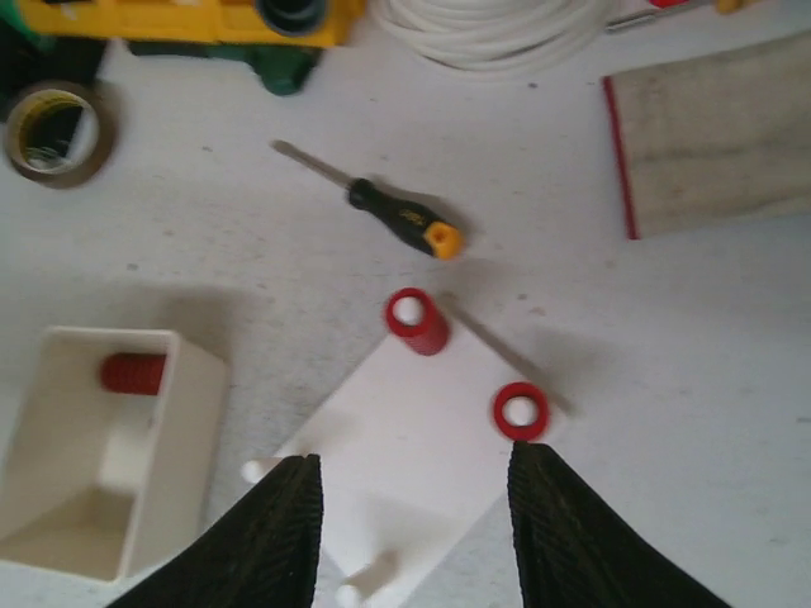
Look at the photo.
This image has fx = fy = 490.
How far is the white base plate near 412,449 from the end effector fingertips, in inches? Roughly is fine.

Approx. 9 inches.

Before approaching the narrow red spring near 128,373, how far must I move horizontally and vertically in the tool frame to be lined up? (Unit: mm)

Left 200 millimetres / down 130 millimetres.

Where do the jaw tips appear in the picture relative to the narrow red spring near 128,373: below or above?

Below.

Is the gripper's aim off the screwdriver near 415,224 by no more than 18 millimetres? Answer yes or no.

No.

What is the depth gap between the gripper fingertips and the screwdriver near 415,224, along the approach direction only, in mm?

Approx. 252 millimetres.

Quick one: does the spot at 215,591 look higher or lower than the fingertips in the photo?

Lower.

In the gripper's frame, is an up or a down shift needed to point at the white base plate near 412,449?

Down.

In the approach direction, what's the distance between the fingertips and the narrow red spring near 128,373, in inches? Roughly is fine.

Approx. 8 inches.

